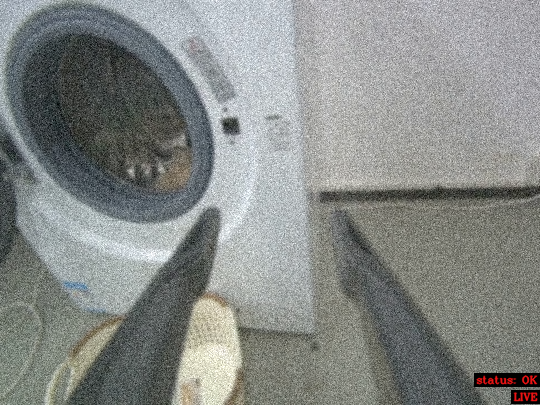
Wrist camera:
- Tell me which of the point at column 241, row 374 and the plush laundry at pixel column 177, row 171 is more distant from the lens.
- The plush laundry at pixel column 177, row 171.
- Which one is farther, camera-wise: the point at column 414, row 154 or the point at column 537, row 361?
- The point at column 414, row 154.
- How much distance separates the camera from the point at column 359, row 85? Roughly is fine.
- 784 mm.
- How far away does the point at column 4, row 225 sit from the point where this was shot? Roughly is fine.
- 474 mm.
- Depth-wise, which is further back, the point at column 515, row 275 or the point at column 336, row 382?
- The point at column 515, row 275.
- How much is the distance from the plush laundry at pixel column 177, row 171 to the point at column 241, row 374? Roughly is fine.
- 446 mm.
